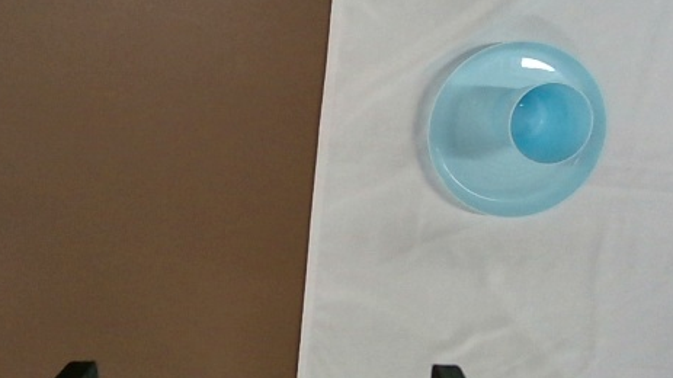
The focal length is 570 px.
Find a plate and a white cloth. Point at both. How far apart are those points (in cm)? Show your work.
Plate: pixel (500, 183), depth ≈ 60.5 cm
White cloth: pixel (596, 316), depth ≈ 64.0 cm
Gap in the image plane ≈ 19.5 cm
Depth gap = 64.0 - 60.5 = 3.5 cm
Total distance = √(gap in the image plane² + depth gap²) = √(19.5² + 3.5²) = 19.8 cm
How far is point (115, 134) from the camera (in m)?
0.613
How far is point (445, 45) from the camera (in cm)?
58.3
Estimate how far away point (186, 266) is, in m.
0.643
